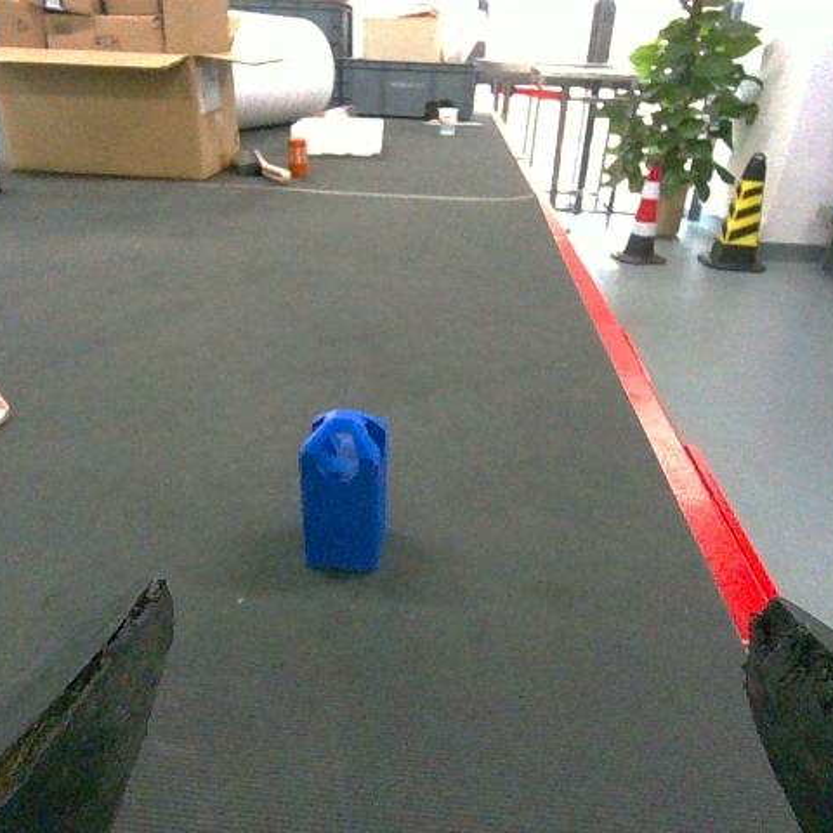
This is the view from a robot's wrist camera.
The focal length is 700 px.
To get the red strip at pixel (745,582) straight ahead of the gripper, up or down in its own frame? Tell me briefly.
Shift down.
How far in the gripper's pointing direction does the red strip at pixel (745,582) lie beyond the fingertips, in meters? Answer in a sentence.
For the fingertips to be even with the red strip at pixel (745,582), the arm must advance 0.25 meters.
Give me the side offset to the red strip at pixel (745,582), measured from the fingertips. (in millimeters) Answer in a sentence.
The off-center distance of the red strip at pixel (745,582) from the gripper centerline is 203 millimeters to the right.
